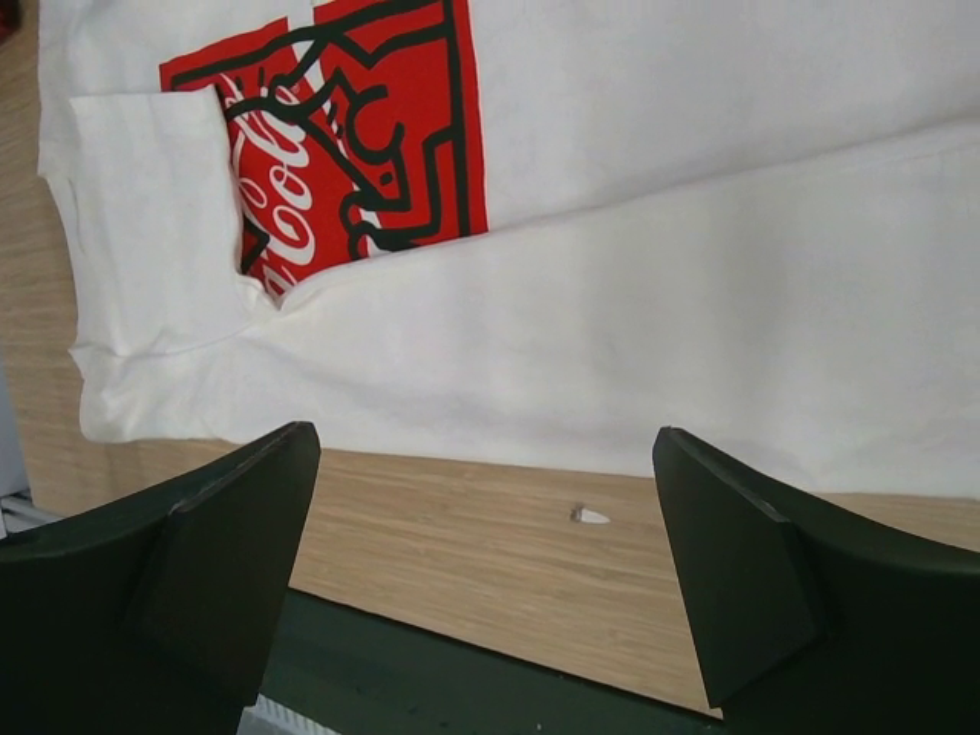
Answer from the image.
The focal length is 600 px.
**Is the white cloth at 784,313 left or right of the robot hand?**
Easy: right.

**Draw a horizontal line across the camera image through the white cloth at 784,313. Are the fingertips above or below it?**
The fingertips appear below the white cloth at 784,313 in the camera image.

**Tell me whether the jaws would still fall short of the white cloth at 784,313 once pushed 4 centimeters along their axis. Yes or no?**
Yes.

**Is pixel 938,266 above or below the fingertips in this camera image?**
Pixel 938,266 appears above the fingertips in the camera image.

